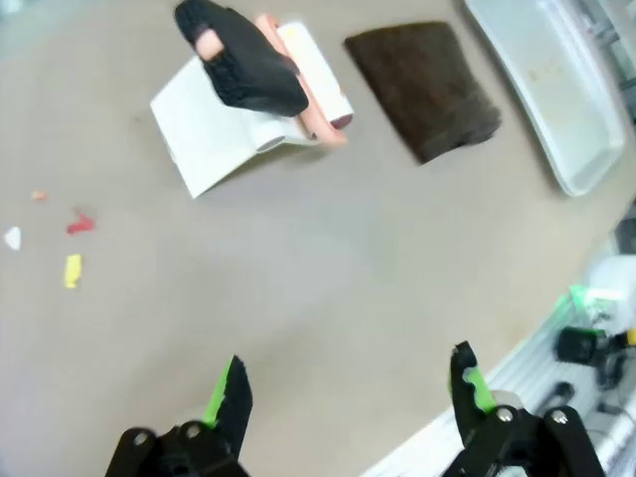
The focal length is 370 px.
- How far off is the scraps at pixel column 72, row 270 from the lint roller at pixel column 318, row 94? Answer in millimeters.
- 263 mm.
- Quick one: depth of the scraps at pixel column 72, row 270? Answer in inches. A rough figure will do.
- 11 in.
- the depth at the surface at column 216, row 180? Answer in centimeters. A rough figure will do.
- 29 cm.
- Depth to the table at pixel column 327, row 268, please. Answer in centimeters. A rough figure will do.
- 34 cm.
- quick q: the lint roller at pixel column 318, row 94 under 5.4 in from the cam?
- No.
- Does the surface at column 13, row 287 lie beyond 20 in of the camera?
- No.
